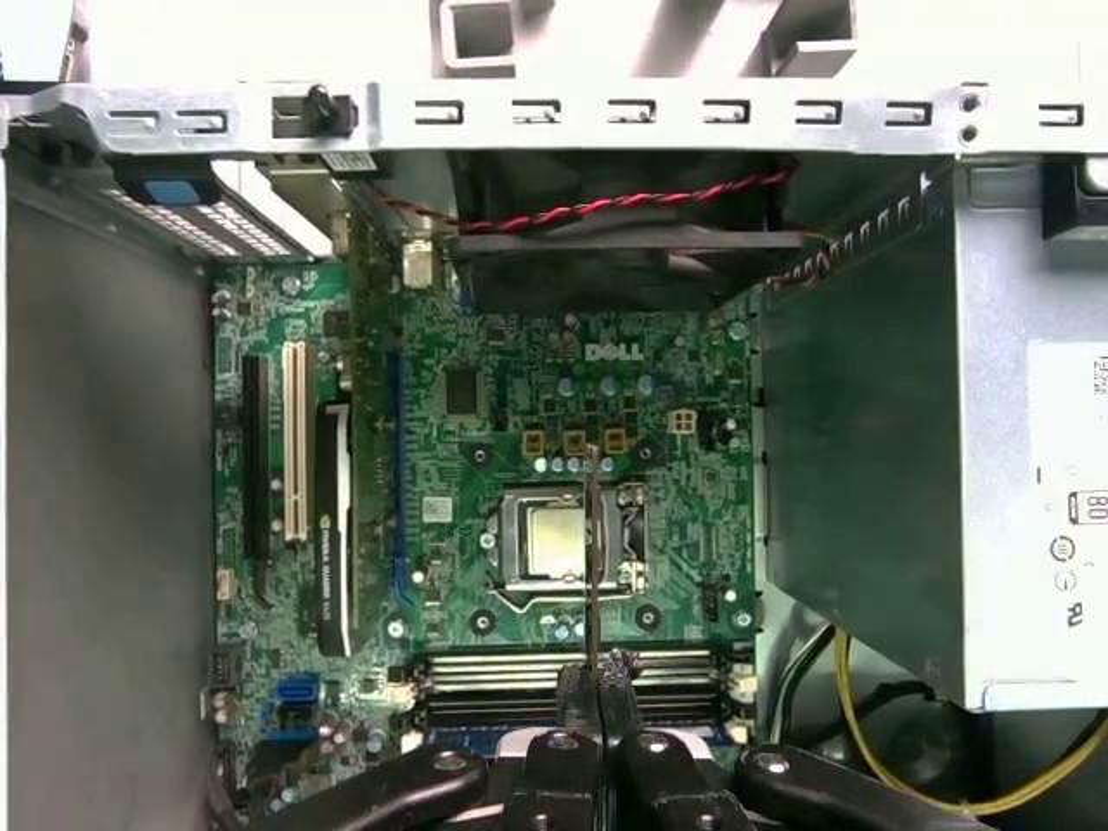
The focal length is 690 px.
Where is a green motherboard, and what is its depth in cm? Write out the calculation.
Position in the image: (487, 416)
Edge pixels: (217, 508), (750, 508)
Size in the image = 750 - 217 = 533 px
Actual size ≈ 24.2 cm
Depth = focal length * actual size / size in the image = 690 * 24.2 / 533 = 31.3 cm
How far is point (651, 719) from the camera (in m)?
0.302
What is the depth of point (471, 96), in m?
0.155
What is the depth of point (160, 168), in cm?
17.3
